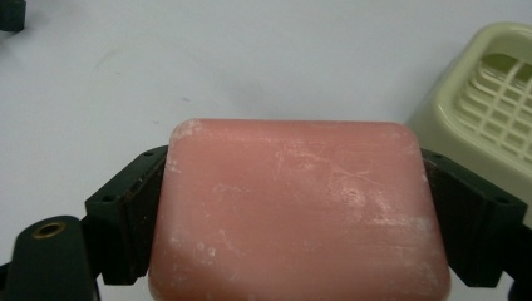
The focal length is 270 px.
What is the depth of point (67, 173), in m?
0.148
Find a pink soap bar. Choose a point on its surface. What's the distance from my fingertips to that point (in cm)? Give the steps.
Where the fingertips would meet: at (287, 166), depth ≈ 11.2 cm
Pink soap bar: at (296, 218), depth ≈ 6.7 cm
Ahead = object depth - fingertip depth = 6.7 - 11.2 = -4.5 cm
Right of the fingertips ≈ -0.1 cm
Down from the fingertips ≈ 1.0 cm
Distance = sqrt(ahead^2 + right^2 + down^2) = sqrt((-4.5)^2 + (-0.1)^2 + 1.0^2) = 4.6 cm
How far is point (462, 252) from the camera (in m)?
0.069
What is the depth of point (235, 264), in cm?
6.3
